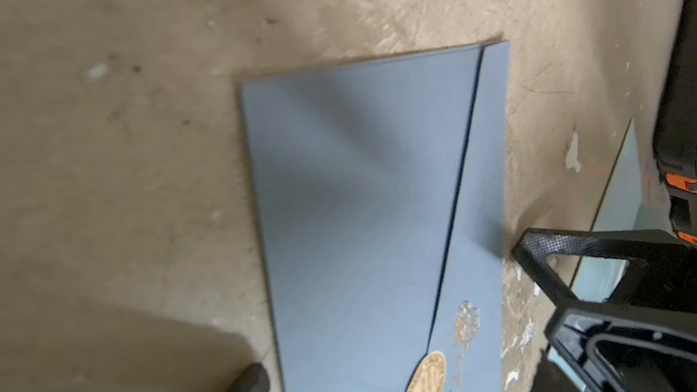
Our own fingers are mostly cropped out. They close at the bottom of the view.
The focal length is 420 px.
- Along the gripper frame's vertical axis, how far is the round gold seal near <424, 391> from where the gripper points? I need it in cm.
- Down 5.5 centimeters
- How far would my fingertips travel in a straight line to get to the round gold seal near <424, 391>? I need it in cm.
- About 6.7 centimeters
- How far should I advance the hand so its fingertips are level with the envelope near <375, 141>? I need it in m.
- About 0.042 meters
